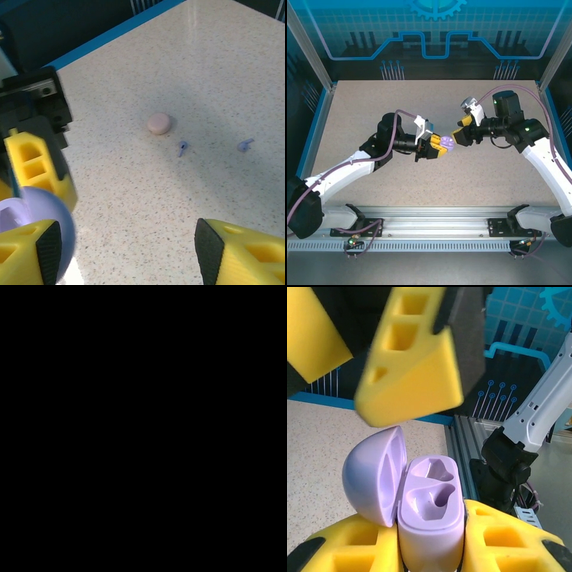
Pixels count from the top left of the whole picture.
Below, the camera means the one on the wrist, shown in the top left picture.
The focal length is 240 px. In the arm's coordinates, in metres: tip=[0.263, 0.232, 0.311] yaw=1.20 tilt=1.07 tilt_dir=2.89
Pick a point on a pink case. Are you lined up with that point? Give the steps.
Pink case: pixel (160, 123)
Where the gripper would land if lowered vertically: (175, 282)
Gap right in the image ≈ 0.006 m, after correcting for the viewing angle (in raw pixels, the point is left of the landing spot)
Gap up in the image ≈ 0.277 m
Image right, in the arm's axes = (cos(yaw), sin(yaw)) = (cos(1.20), sin(1.20)) = (0.362, 0.932)
Image up, in the arm's axes = (-sin(yaw), cos(yaw)) = (-0.932, 0.362)
Move = gap right * image right + gap up * image up = 0.006 * (0.362, 0.932) + 0.277 * (-0.932, 0.362) = (-0.256, 0.106) m
Goal = tip + move = (0.263, 0.232) + (-0.256, 0.106) = (0.007, 0.338) m
Distance to move = sqrt((-0.256)^2 + 0.106^2) = 0.277 m
Lined up (within 0.02 m)? 0.277 >= 0.02, so no
